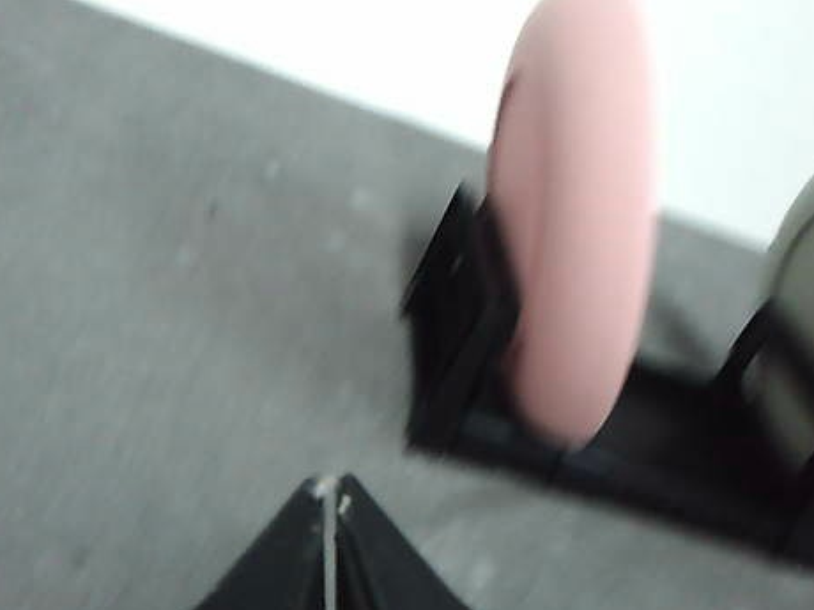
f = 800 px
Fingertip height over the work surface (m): 0.14
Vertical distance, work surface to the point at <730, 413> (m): 0.02
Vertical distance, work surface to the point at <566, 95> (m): 0.16
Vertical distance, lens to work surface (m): 0.22
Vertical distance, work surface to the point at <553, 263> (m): 0.11
